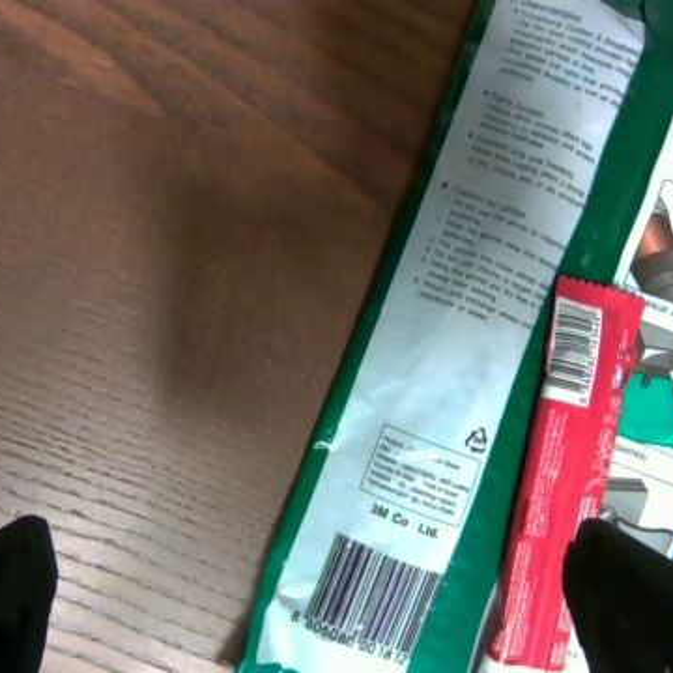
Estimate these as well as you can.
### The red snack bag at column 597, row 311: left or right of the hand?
Right

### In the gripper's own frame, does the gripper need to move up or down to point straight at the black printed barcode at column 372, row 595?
Down

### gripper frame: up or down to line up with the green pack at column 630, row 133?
Up

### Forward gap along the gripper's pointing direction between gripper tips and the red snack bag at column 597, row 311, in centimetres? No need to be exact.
Around 11 centimetres

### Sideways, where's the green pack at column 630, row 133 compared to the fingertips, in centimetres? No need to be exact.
Right: 11 centimetres

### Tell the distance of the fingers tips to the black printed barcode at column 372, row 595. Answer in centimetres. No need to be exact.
Around 11 centimetres

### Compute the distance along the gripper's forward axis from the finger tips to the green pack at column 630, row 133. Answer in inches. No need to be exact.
Around 5 inches

